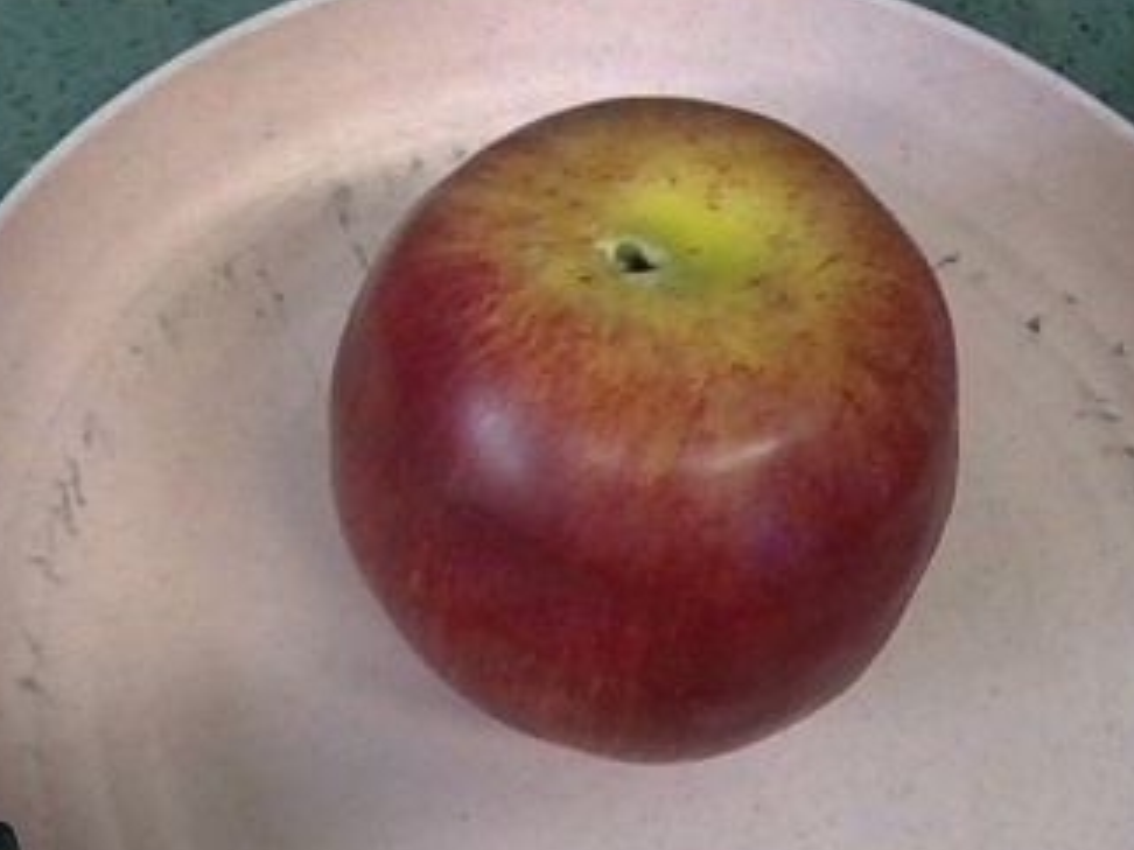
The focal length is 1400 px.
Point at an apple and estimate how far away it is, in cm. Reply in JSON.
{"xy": [642, 397], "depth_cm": 14.5}
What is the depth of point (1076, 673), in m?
0.21
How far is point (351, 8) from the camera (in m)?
0.23
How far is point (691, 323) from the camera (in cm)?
14.7
